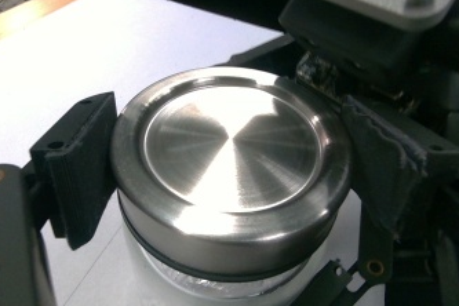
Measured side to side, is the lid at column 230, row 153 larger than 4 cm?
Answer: Yes.
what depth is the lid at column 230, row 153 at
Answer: 9.2 cm or so.
